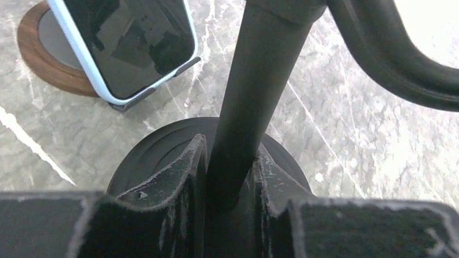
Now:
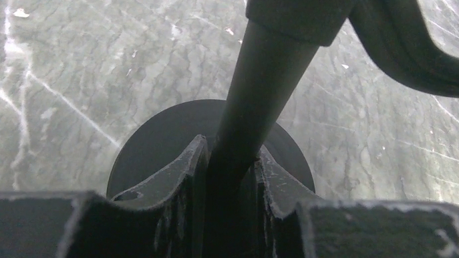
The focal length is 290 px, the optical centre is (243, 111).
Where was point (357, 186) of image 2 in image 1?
[388, 120]
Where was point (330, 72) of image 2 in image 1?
hidden
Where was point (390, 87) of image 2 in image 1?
hidden
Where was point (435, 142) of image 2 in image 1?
[449, 128]
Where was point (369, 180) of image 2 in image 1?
[397, 122]
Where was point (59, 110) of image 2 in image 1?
[230, 7]
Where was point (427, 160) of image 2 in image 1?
[440, 133]
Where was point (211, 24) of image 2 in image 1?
hidden
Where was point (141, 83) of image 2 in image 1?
hidden
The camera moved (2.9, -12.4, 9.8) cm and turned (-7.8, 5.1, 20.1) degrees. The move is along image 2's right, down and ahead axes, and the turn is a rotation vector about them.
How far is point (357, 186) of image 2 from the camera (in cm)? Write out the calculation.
Match in image 1: (388, 120)
Lens distortion: small
Corrected for the turn = (388, 120) rotated by (7.8, -5.1, -20.1) degrees = (347, 37)
Parallax in y = 37 - 186 = -149 px
Pixels from centre = 37 - 111 = -74 px
Depth = (focal length · move down - pixels from centre · move ahead) / parallax = (290 · (-12.4) - (-74) · 9.8) / (-149) = (-3596 - (-725.2)) / (-149) = -2870.8 / (-149) = 19.3 cm
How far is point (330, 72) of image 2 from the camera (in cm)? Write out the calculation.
Match in image 1: hidden, so can't triangulate
Depth ≈ 24.4 cm
